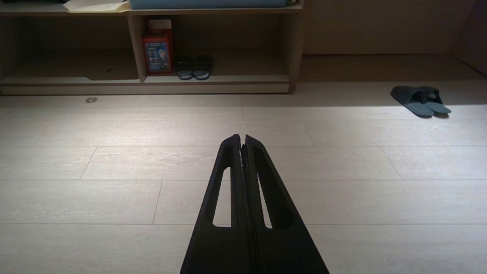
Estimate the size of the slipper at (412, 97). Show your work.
Physical size ≈ 23.0 cm
Edges: (398, 86), (433, 114)
Size in the image = √((433 - 398)² + (114 - 86)²) = 45 px
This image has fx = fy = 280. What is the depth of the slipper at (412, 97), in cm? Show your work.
Depth = focal length × physical size / size in the image = 280 × 23.0 / 45 = 143.1 cm
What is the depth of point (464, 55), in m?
1.774
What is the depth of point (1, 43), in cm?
150.9
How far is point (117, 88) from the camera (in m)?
1.497
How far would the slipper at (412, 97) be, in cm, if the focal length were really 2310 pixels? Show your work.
Depth = focal length × physical size / size in the image = 2310 × 23.0 / 45 = 1180.7 cm
